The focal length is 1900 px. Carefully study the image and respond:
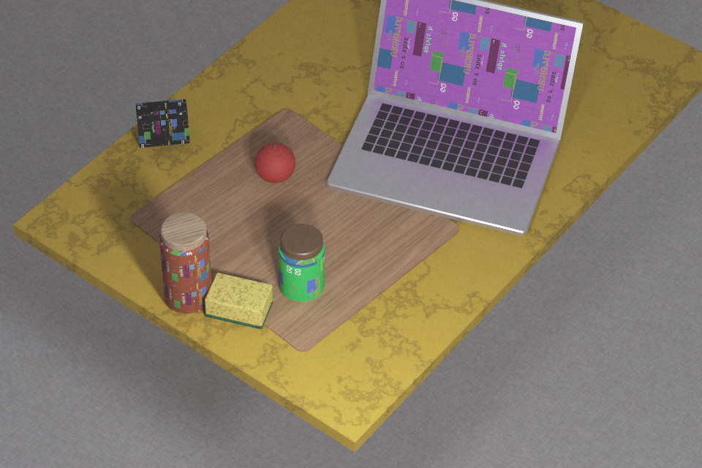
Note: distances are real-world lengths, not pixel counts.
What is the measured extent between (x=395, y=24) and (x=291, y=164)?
29.3cm

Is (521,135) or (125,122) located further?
(125,122)

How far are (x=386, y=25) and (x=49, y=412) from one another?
111.0 cm

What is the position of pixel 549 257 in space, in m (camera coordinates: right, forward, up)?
(0.411, 3.935, -0.049)

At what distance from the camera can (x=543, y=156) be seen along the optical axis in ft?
9.85

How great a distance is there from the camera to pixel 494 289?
2.83 metres

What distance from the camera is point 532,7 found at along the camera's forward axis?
3267 mm

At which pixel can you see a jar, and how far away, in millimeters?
(185, 262), 2703 millimeters

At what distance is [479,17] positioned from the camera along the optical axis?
298.7 centimetres

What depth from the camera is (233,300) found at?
2755 mm

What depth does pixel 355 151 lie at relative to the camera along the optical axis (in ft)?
9.86

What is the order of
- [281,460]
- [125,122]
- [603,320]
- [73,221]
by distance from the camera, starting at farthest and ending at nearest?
[125,122] → [603,320] → [281,460] → [73,221]

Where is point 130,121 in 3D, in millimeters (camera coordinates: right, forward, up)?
(-486, 4193, 249)

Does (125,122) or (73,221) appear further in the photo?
(125,122)

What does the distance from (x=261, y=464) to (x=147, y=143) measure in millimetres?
814

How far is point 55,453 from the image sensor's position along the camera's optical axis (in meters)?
3.58

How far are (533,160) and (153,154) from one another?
60.0 centimetres

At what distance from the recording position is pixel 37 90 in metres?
4.25
